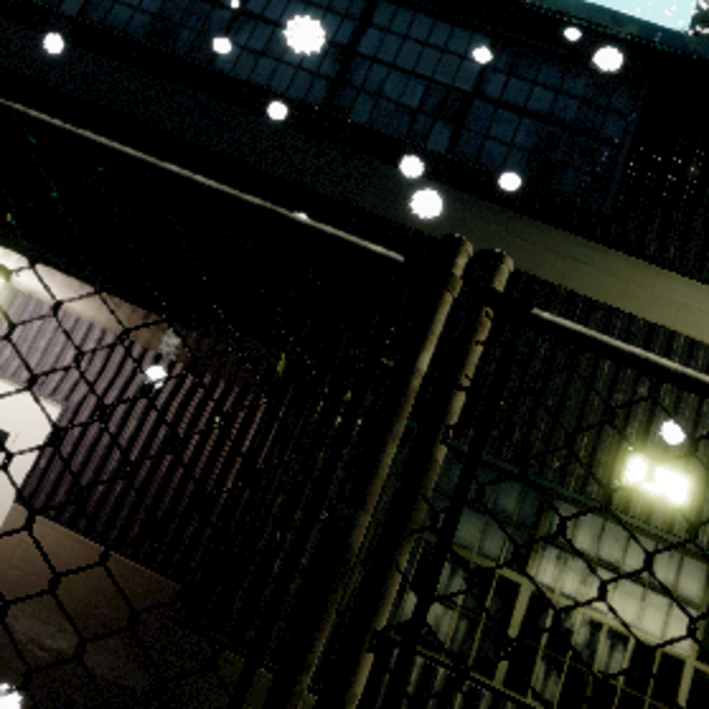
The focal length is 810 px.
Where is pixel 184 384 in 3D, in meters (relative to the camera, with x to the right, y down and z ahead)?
(-1.80, 0.25, 8.66)

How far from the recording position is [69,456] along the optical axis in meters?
8.49

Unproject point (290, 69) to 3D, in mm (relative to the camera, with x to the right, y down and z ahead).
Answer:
(-606, -2734, 7375)

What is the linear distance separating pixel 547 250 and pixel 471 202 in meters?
0.75

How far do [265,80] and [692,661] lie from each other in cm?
576

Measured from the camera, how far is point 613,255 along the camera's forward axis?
6987mm

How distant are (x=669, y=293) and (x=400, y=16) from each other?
11.6ft

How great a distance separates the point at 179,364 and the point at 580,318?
4146mm

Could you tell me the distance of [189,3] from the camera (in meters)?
7.48

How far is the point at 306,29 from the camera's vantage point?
9.16ft

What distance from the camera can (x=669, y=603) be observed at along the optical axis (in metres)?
6.66

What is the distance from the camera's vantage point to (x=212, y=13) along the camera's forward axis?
7465 mm

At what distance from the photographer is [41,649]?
8.18 m

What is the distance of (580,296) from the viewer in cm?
691

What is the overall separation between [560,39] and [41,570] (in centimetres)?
711

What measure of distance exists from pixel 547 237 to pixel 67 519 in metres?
5.36

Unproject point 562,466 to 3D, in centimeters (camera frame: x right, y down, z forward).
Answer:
(157, 77, 666)

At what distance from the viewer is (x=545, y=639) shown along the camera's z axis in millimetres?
6577
